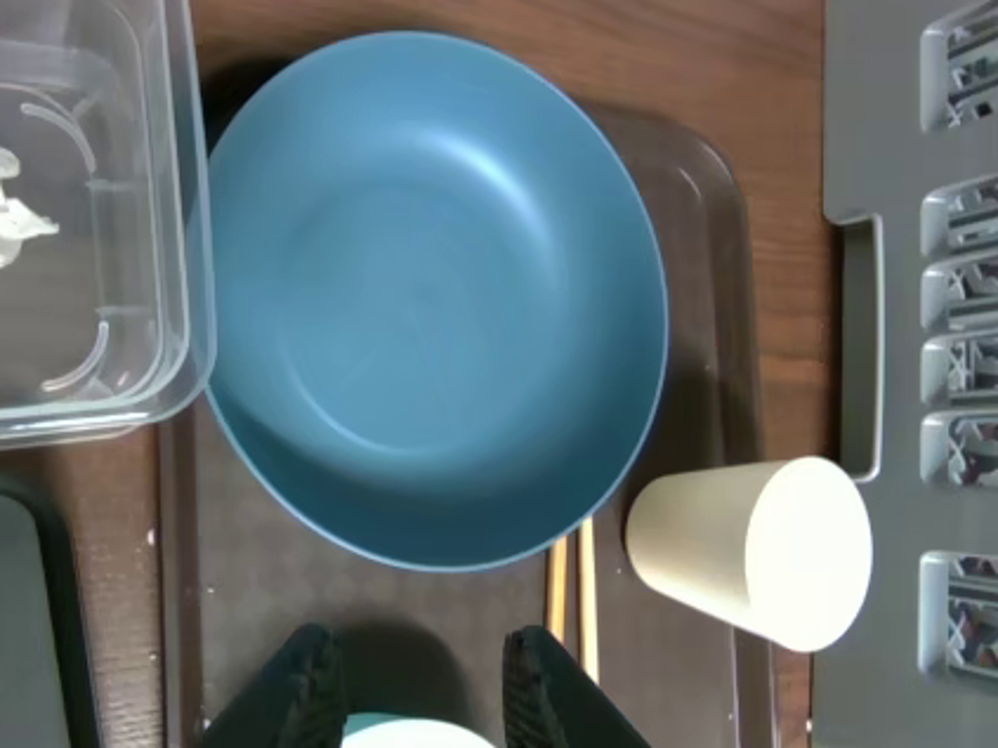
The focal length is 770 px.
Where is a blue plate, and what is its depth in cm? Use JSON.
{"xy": [437, 383], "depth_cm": 33.3}
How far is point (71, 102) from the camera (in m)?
0.28
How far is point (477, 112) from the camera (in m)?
0.32
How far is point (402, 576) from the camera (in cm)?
32.1
